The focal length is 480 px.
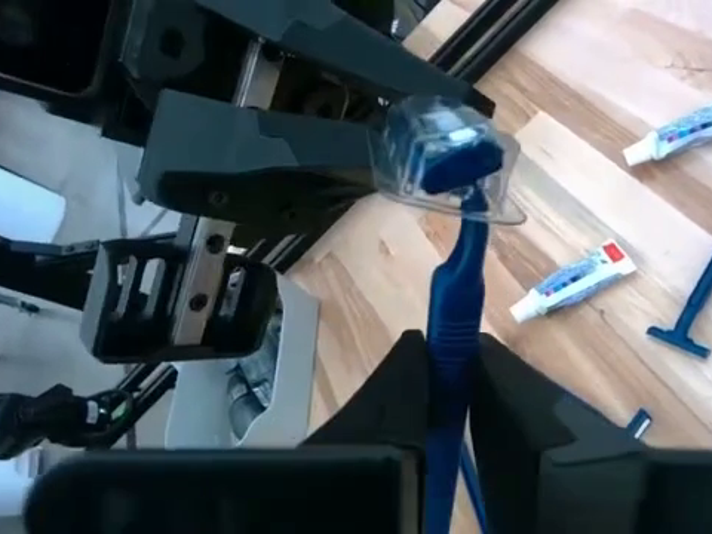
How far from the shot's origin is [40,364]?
11.903 feet

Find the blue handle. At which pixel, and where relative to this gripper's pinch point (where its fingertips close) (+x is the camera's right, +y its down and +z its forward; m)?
(451, 319), offset (-0.003, -0.009, -0.018)

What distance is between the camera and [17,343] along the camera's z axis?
13.478 ft

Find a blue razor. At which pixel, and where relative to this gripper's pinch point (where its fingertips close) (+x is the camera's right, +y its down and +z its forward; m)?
(454, 282), offset (-0.003, -0.016, -0.019)

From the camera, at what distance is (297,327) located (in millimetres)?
541

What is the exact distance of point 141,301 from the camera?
156mm

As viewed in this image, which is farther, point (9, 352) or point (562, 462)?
point (9, 352)

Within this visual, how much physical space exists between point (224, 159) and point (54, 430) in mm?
745

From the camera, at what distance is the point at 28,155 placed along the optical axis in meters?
5.123

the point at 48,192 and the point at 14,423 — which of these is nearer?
the point at 14,423

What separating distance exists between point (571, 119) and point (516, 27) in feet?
0.517

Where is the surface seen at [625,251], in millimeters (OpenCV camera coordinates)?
(218, -13, 369)

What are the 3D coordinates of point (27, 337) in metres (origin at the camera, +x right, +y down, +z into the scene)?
(-2.563, 0.554, 4.014)

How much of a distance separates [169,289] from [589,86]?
17.83 inches

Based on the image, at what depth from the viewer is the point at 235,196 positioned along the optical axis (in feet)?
0.444

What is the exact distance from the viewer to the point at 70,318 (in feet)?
11.959

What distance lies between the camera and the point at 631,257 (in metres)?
0.365

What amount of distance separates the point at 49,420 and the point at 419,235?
1.879ft

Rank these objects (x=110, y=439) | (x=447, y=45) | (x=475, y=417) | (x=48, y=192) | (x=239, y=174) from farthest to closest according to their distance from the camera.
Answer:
(x=48, y=192), (x=110, y=439), (x=447, y=45), (x=239, y=174), (x=475, y=417)
